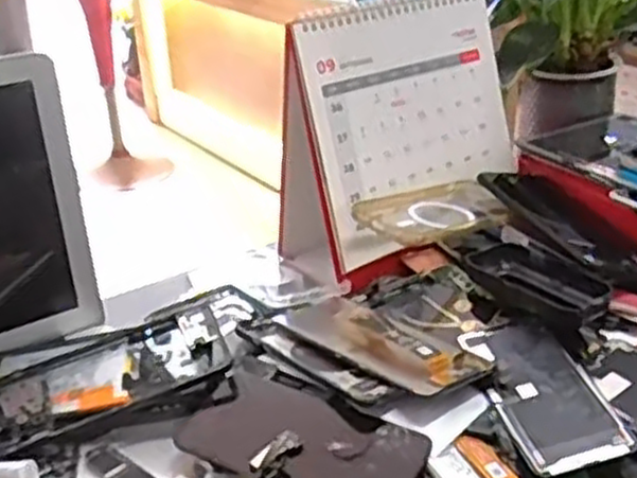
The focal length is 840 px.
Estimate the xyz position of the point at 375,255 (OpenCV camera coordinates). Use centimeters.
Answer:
(4.7, 1.4, 68.9)

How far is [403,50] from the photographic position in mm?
698

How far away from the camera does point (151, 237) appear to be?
2939mm

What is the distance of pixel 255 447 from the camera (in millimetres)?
510

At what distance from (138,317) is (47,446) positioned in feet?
0.637

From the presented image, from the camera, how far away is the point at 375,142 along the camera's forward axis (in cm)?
69.2

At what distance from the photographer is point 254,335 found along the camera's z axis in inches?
23.68

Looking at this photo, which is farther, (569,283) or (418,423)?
(569,283)

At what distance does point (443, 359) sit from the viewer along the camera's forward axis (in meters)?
0.539

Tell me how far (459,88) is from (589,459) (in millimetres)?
366

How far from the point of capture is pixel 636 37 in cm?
144.5

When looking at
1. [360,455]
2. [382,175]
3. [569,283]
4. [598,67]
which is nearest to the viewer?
[360,455]

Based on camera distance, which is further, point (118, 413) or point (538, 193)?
point (538, 193)

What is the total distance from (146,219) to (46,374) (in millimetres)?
2397

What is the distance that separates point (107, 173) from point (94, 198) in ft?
0.361

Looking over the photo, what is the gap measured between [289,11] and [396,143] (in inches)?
75.50

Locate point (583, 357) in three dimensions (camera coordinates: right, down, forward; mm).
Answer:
(184, 82, 574)

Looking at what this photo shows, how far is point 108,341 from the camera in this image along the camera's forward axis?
59.5 cm

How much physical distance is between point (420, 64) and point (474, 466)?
0.356 meters

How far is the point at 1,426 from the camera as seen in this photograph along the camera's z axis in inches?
21.15

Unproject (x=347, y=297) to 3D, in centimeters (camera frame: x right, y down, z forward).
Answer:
(2.3, 4.6, 67.0)

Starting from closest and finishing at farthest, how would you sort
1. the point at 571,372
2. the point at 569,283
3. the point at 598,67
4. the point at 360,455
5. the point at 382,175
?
1. the point at 360,455
2. the point at 571,372
3. the point at 569,283
4. the point at 382,175
5. the point at 598,67

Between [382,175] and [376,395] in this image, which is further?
[382,175]
